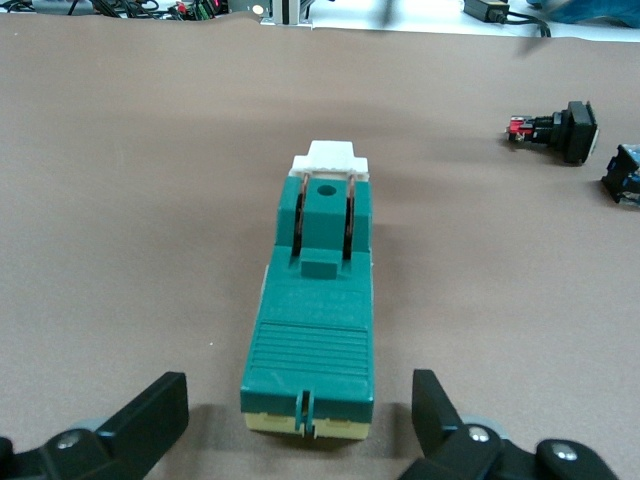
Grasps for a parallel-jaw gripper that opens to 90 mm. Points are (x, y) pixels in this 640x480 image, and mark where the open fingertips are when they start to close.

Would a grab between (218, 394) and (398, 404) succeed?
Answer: No

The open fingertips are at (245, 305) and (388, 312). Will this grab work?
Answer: Yes

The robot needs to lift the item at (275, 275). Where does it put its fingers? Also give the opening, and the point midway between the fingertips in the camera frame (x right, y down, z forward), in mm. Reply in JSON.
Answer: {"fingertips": [[247, 270], [392, 280]], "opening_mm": 67, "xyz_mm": [-2, 14, 178]}

